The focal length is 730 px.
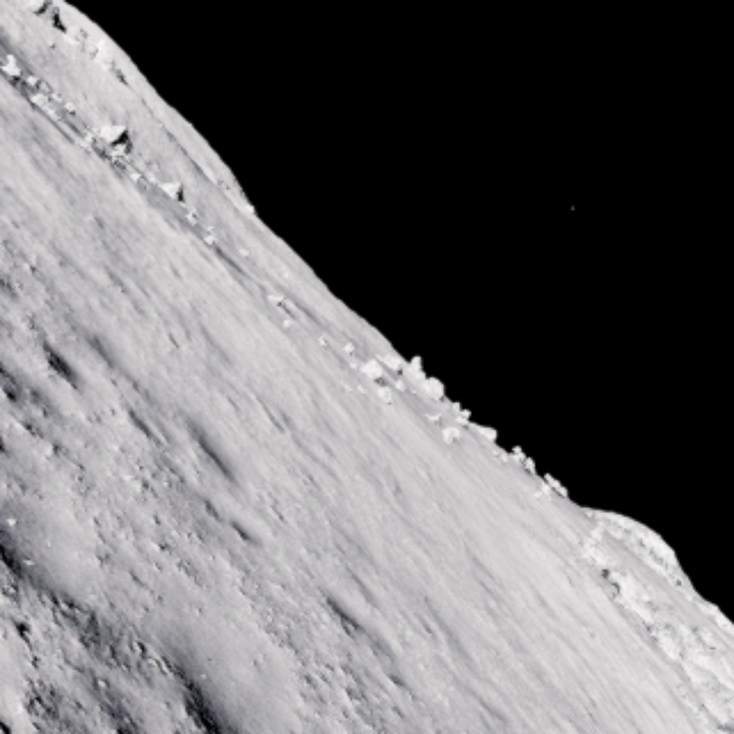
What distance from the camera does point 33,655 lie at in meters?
3.88

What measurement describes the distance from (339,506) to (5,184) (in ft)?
20.6

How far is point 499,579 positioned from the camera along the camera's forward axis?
14.0 m

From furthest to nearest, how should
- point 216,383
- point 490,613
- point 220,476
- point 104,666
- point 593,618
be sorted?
point 593,618
point 490,613
point 216,383
point 220,476
point 104,666

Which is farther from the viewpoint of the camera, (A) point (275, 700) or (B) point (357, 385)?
(B) point (357, 385)

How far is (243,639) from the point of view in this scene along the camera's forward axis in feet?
18.5

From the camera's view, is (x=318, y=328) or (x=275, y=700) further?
(x=318, y=328)

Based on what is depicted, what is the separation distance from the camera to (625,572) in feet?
68.7

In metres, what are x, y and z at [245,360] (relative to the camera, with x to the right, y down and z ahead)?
(-2.03, -0.06, 13.06)

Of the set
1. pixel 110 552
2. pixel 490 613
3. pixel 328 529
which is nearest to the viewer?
pixel 110 552

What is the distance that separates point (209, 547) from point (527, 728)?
5434 mm

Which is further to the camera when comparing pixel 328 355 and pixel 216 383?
pixel 328 355

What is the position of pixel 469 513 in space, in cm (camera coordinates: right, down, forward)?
(241, 340, 1638)

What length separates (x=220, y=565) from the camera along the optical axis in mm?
6350

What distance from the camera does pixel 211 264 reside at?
59.8 ft

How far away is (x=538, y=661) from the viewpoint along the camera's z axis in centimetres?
1171

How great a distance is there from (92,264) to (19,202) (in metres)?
1.13

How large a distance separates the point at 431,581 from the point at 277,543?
402cm

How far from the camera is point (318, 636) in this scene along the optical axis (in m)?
6.68

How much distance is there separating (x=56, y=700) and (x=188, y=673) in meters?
1.14

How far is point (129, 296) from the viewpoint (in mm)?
10867

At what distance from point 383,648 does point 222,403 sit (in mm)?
4135

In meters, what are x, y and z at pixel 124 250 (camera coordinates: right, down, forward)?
(-3.91, -1.85, 12.80)
